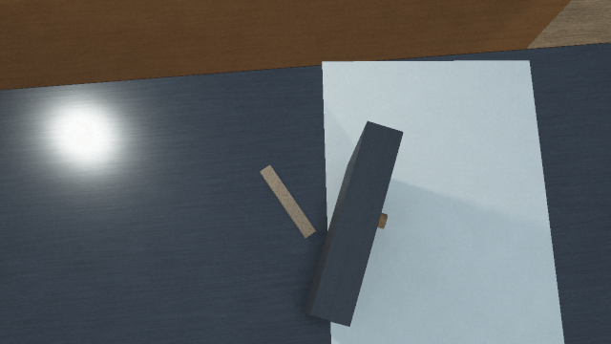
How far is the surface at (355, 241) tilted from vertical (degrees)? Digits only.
90
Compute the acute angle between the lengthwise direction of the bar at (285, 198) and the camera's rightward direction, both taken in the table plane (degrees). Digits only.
55
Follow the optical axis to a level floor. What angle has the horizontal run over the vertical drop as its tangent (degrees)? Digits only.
14
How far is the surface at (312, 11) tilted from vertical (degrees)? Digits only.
0
